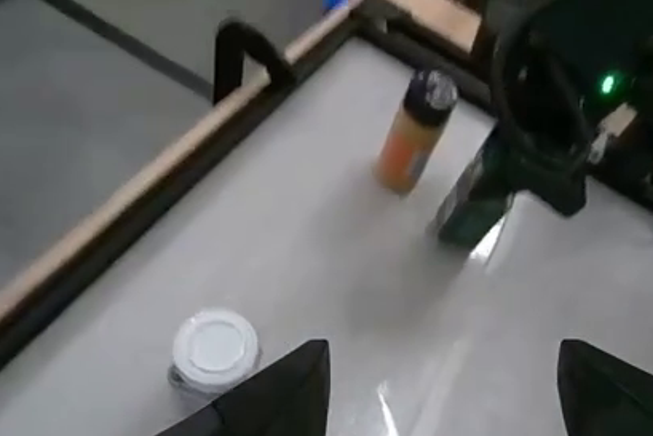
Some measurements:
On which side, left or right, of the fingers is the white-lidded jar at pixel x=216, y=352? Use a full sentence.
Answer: To center on the white-lidded jar at pixel x=216, y=352, the arm must translate left.
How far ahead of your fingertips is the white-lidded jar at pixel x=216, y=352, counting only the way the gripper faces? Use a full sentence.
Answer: Along the gripper's pointing direction, the white-lidded jar at pixel x=216, y=352 lies ahead of the fingertips by 15.4 cm.
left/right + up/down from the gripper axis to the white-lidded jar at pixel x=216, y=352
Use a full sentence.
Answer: The in-plane displacement from the gripper axis to the white-lidded jar at pixel x=216, y=352 amounts to 11.3 cm to the left and 8.0 cm down.
